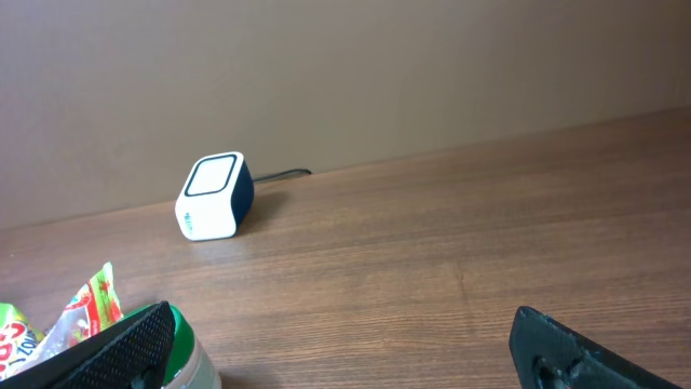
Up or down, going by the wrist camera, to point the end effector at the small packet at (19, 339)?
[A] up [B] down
B
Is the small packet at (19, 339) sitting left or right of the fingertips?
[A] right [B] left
B
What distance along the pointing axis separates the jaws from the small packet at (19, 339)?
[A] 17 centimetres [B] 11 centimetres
A
